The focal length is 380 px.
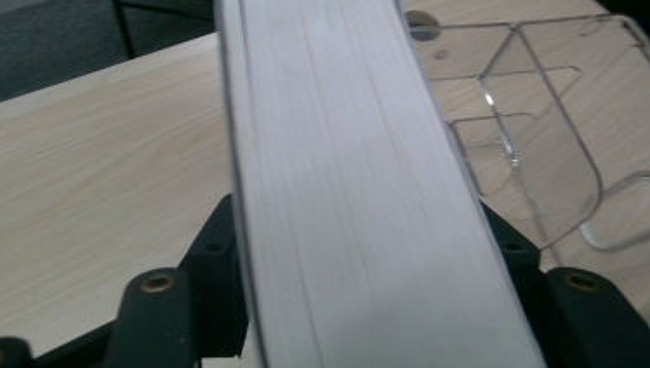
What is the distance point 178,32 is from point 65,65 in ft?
1.206

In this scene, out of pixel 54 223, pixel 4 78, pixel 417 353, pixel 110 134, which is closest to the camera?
pixel 417 353

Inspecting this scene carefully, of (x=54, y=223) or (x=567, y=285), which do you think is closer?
(x=567, y=285)

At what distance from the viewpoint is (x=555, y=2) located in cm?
49.8

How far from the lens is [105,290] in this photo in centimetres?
26.3

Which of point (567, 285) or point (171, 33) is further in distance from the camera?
point (171, 33)

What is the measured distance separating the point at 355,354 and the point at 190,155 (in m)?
0.294

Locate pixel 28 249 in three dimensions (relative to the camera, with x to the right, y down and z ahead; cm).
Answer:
(-22.0, 4.9, 26.8)

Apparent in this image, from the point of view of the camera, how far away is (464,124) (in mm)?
381

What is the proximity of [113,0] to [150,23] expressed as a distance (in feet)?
0.866

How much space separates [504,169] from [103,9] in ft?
4.723

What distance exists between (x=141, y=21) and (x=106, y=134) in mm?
1134

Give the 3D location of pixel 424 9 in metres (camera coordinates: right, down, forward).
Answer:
(0.119, -0.209, 0.456)

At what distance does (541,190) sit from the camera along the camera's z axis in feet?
1.166

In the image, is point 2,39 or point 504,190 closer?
point 504,190

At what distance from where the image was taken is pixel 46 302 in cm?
25.4

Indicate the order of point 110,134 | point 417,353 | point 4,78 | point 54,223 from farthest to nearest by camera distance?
point 4,78 > point 110,134 > point 54,223 > point 417,353

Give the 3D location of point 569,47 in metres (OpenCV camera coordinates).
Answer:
(0.169, -0.094, 0.267)

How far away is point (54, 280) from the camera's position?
261mm

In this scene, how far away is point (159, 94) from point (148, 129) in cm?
4.0

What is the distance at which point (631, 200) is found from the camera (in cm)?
36.9

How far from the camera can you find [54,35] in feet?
3.932

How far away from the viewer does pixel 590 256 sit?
0.335 meters
